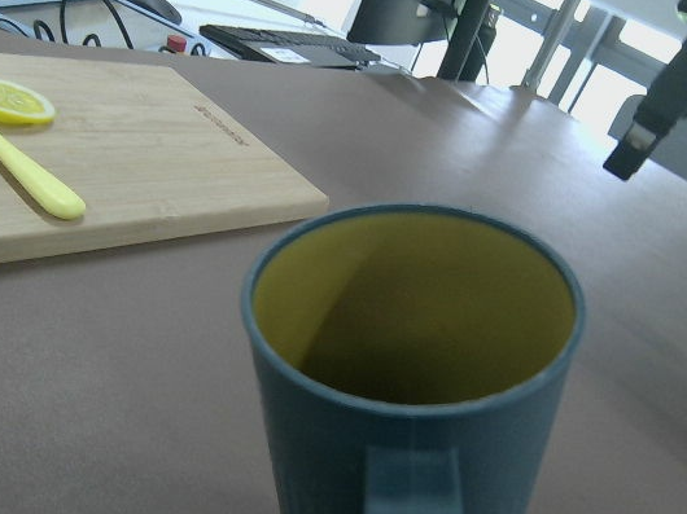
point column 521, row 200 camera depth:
713 mm
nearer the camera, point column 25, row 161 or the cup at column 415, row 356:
The cup at column 415, row 356
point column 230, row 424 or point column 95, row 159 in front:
Point column 230, row 424
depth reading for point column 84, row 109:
450 mm
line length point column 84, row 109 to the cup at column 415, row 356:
375 mm
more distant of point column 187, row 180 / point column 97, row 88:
Point column 97, row 88
